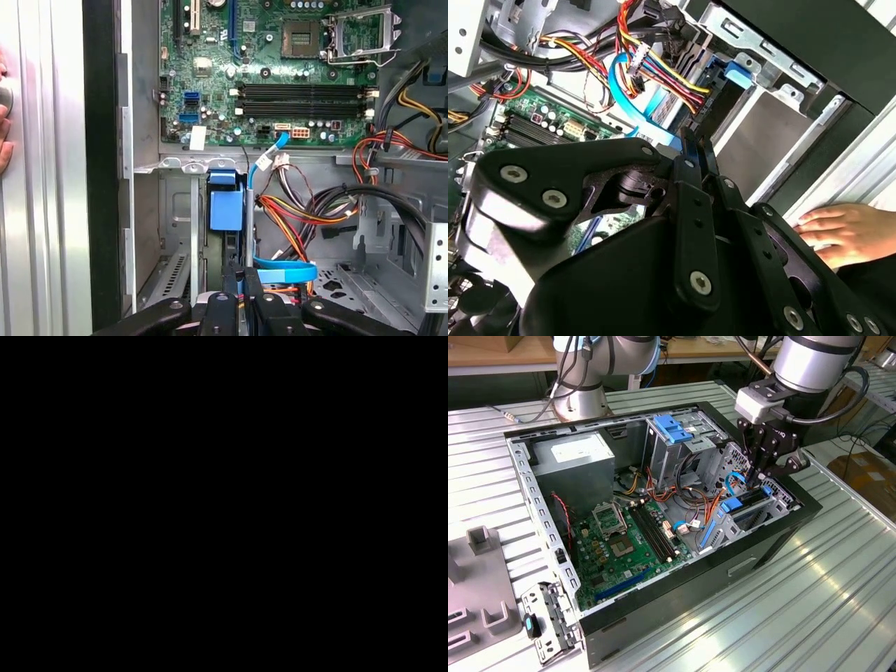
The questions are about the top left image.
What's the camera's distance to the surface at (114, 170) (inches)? 6.7 in.
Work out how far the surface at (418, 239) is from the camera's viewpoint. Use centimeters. 21.9 cm.
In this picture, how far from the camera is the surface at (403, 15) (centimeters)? 27.7 cm.
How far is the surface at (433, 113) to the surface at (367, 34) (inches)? 4.5 in.
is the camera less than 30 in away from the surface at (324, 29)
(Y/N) Y.
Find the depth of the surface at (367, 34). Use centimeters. 30.7 cm.
